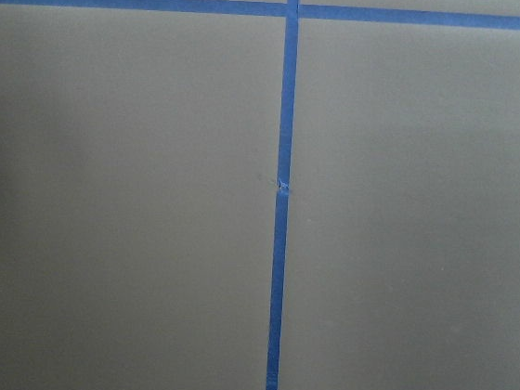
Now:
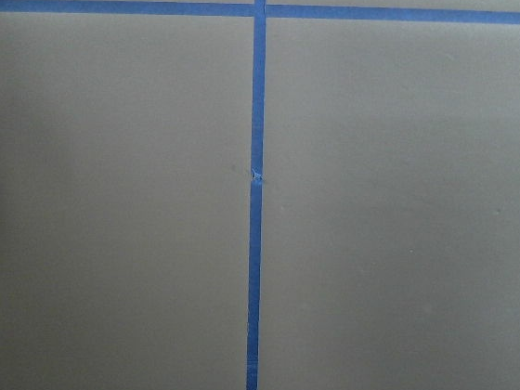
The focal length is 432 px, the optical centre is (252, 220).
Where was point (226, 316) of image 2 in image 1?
[246, 331]
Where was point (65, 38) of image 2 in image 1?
[84, 34]
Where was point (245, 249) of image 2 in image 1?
[268, 262]
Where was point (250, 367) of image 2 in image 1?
[269, 384]
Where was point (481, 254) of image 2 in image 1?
[515, 274]
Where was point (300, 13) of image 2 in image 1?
[335, 14]
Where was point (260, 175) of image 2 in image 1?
[287, 185]
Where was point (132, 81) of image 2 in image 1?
[154, 82]
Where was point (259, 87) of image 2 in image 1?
[289, 92]
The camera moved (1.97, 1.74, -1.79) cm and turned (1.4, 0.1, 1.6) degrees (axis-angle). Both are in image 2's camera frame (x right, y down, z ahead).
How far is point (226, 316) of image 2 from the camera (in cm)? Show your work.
Same point in image 1: (246, 331)
Lens distortion: small
Without the rotation = (246, 331) rotated by (-1.4, -0.1, -1.6) degrees = (248, 342)
Parallax in y = 342 - 316 = 26 px
Pixels from centre = 342 - 220 = 122 px
Depth = (focal length * move down - pixels from centre * move ahead) / parallax = (432 * 1.74 - 122 * (-1.79)) / 26 = (751.68 - (-218.38)) / 26 = 970.06 / 26 = 37.3 cm
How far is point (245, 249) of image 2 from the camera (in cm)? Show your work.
Same point in image 1: (268, 262)
Lens distortion: small
Without the rotation = (268, 262) rotated by (-1.4, -0.1, -1.6) degrees = (269, 272)
Parallax in x = 269 - 245 = 24 px
Pixels from centre = 269 - 252 = 17 px
Depth = (focal length * move right - pixels from centre * move ahead) / parallax = (432 * 1.97 - 17 * (-1.79)) / 24 = (851.04 - (-30.43)) / 24 = 881.47 / 24 = 36.7 cm
